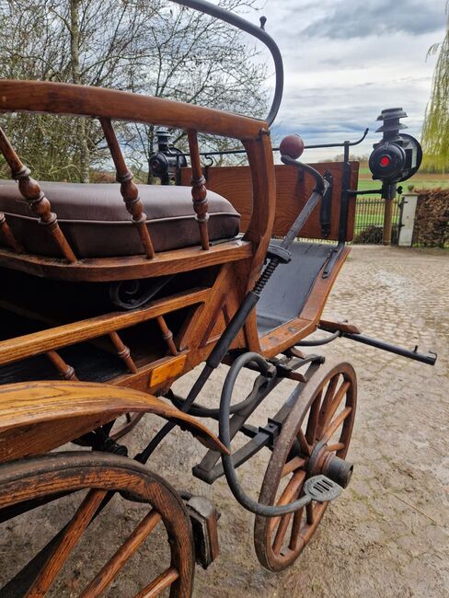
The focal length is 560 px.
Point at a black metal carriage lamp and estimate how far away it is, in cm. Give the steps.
Position in the image: (394, 152)
Opposite edges: (392, 198), (396, 108)
Size in pixels = sqrt((396 - 392)**2 + (198 - 108)**2) = 90 px
Physical size ~ 33.9 cm
Distance from the camera = focal length * physical size / size in pixels = 560 * 33.9 / 90 = 210.9 cm
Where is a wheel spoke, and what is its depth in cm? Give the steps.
Position in the image: (289, 493)
Opposite edges: (271, 532), (302, 469)
Size in pixels = sqrt((302 - 271)**2 + (532 - 469)**2) = 70 px
Physical size ~ 23.5 cm
Distance from the camera = focal length * physical size / size in pixels = 560 * 23.5 / 70 = 188.0 cm
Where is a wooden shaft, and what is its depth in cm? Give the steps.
Position in the image: (129, 188)
Opposite edges: (103, 118), (151, 258)
Size in pixels = sqrt((151 - 103)**2 + (258 - 118)**2) = 148 px
Physical size ~ 32.0 cm
Distance from the camera = focal length * physical size / size in pixels = 560 * 32.0 / 148 = 121.1 cm
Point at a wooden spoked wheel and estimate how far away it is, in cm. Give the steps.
Position in the image: (304, 462)
Opposite edges: (267, 567), (342, 362)
Size in pixels = sqrt((342 - 267)**2 + (567 - 362)**2) = 218 px
Physical size ~ 75.8 cm
Distance from the camera = focal length * physical size / size in pixels = 560 * 75.8 / 218 = 194.7 cm
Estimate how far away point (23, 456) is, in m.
1.089
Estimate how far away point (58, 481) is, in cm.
110.0
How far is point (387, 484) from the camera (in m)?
2.328
